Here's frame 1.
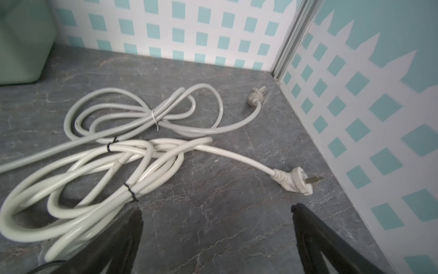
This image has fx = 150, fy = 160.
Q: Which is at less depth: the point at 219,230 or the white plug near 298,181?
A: Should be the point at 219,230.
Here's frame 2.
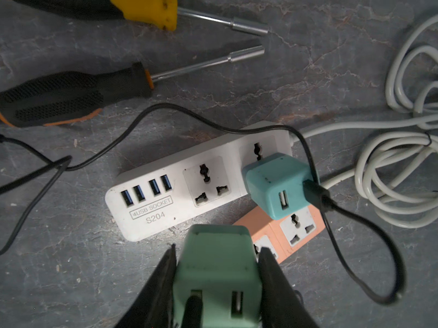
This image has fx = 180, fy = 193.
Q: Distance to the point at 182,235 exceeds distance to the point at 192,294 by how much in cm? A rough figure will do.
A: That's about 11 cm.
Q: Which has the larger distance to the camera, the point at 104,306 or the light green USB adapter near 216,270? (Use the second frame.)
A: The point at 104,306 lies farther out.
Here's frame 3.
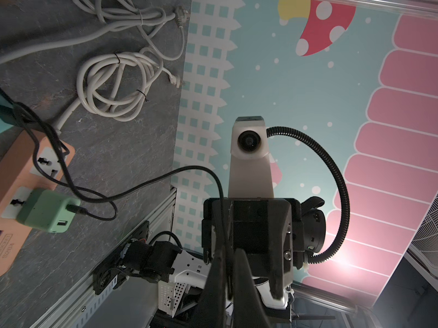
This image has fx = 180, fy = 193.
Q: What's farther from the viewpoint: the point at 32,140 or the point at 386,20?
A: Probably the point at 386,20.
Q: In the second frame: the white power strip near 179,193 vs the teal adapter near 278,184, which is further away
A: The white power strip is further.
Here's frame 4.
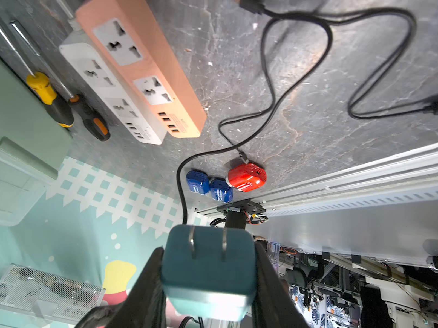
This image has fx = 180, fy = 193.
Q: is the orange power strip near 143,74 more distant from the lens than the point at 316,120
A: No.
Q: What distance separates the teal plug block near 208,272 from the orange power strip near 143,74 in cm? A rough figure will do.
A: Estimated: 17 cm.
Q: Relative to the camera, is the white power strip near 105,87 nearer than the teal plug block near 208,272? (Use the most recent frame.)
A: No.
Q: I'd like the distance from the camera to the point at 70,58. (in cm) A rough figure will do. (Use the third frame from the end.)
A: Close to 13 cm.
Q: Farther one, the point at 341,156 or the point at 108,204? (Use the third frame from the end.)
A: The point at 341,156 is further.
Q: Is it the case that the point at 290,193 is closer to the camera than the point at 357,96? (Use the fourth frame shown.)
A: No.
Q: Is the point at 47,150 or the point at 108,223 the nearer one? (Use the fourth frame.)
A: Pretty sure it's the point at 47,150.
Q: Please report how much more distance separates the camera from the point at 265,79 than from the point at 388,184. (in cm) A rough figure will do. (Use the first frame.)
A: That's about 19 cm.
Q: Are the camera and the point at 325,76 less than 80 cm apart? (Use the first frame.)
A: Yes.
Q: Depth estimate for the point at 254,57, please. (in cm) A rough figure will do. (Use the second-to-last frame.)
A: Close to 62 cm.
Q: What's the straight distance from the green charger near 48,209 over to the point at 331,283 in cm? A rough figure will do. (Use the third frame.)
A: It's about 96 cm.
